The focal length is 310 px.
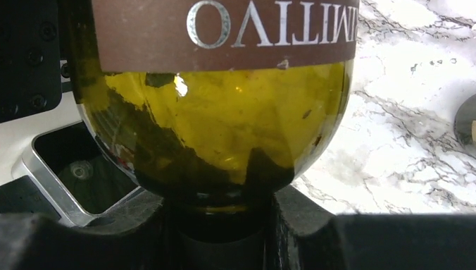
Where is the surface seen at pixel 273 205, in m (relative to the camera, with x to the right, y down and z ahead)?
(0.010, 0.020, 0.089)

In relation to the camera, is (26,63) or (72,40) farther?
(26,63)

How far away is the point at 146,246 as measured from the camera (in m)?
0.064

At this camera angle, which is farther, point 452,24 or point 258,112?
point 452,24

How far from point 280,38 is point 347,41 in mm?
24

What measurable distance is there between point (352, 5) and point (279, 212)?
56 mm

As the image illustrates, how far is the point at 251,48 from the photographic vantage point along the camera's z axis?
0.199 feet

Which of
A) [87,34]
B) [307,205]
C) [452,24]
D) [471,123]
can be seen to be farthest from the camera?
[452,24]

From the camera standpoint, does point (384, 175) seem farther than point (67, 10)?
Yes

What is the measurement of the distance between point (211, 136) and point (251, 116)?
0.033 ft

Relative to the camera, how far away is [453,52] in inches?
11.87

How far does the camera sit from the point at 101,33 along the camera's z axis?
0.063m

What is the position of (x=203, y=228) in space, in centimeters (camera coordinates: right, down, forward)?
(-1.0, 2.8, 9.2)

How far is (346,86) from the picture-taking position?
8.2cm

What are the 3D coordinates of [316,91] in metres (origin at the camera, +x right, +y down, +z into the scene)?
(0.018, -0.010, 0.072)

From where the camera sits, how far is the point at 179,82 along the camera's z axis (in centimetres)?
6.2

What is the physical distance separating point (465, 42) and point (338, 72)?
1.014 feet

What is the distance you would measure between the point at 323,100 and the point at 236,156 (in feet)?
0.082

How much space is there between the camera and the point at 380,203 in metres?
0.342

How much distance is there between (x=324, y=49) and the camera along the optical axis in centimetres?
6.9

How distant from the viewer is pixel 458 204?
317mm

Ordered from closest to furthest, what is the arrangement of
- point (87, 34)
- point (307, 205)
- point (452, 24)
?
point (87, 34)
point (307, 205)
point (452, 24)

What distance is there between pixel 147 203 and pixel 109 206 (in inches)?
2.13
